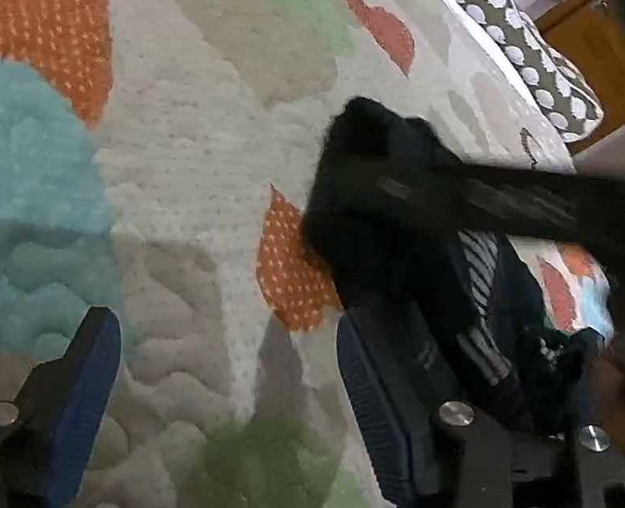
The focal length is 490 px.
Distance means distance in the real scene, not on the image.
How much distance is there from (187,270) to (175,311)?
0.050 feet

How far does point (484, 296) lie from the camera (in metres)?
0.239

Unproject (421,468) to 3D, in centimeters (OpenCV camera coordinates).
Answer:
(2.0, 3.7, 7.7)

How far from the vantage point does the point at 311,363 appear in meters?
0.180

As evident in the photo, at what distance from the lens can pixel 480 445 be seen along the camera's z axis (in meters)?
0.077

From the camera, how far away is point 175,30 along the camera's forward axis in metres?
0.198

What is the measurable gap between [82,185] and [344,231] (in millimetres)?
102

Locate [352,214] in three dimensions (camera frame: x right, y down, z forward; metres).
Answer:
(0.016, -0.015, 0.194)

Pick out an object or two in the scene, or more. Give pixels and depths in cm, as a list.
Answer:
- pants [401,229]: 19.2 cm
- polka-dot cushion [519,37]: 72.6 cm

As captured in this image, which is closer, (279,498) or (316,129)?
(279,498)

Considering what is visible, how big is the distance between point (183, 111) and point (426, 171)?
9.6cm

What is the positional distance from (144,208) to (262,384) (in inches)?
2.79

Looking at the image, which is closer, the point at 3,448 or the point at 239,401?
the point at 3,448

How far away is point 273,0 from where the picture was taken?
27.5 cm

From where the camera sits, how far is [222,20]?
22.8 centimetres

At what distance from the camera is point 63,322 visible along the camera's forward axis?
0.396ft

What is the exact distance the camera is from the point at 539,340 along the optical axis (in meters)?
0.285

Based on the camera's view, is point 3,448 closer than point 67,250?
Yes
